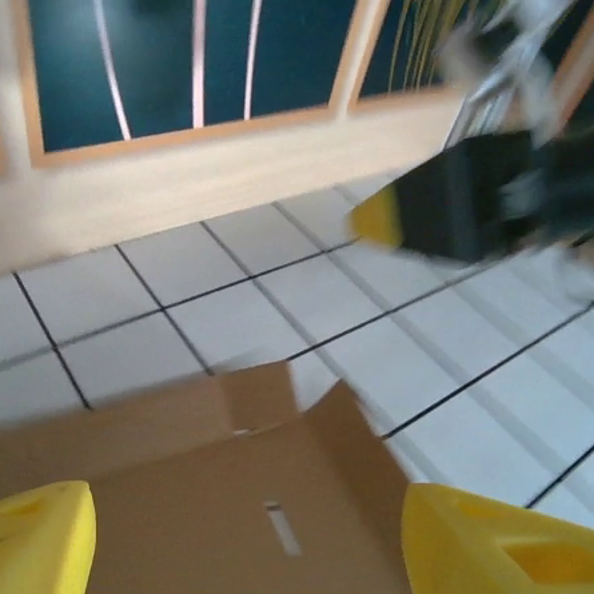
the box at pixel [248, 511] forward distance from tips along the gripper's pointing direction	19 cm
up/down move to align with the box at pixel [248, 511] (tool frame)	down 21 cm
